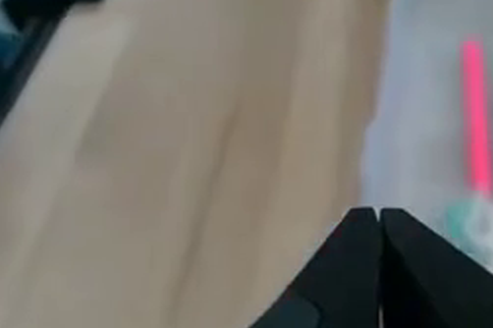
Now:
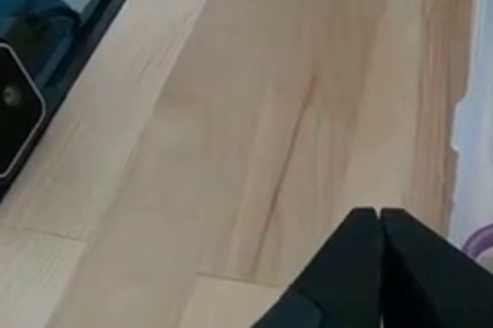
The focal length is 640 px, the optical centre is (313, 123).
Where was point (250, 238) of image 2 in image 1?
[170, 285]
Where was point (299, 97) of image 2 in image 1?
[220, 131]
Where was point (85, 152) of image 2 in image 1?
[5, 209]
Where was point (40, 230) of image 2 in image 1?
out of view
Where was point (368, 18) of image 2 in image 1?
[290, 41]
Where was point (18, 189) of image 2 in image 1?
out of view
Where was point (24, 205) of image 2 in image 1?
out of view
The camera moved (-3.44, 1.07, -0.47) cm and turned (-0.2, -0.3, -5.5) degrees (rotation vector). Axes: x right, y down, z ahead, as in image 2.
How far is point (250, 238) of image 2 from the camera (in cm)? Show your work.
Same point in image 1: (170, 285)
Lens distortion: small
Without the rotation = (170, 285) rotated by (0.2, 0.3, 5.5) degrees = (159, 268)
Shift in x = 159 - 250 = -91 px
Pixels from centre = 159 - 313 = -154 px
Depth = (focal length · move right - pixels from centre · move ahead) / shift = (640 · (-3.44) - (-154) · (-0.47)) / (-91) = (-2201.6 - 72.38) / (-91) = -2273.98 / (-91) = 25.0 cm
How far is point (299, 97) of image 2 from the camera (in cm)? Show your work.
Same point in image 1: (220, 131)
Lens distortion: small
Without the rotation = (220, 131) rotated by (0.2, 0.3, 5.5) degrees = (223, 120)
Shift in x = 223 - 299 = -76 px
Pixels from centre = 223 - 313 = -90 px
Depth = (focal length · move right - pixels from centre · move ahead) / shift = (640 · (-3.44) - (-90) · (-0.47)) / (-76) = (-2201.6 - 42.3) / (-76) = -2243.9 / (-76) = 29.5 cm
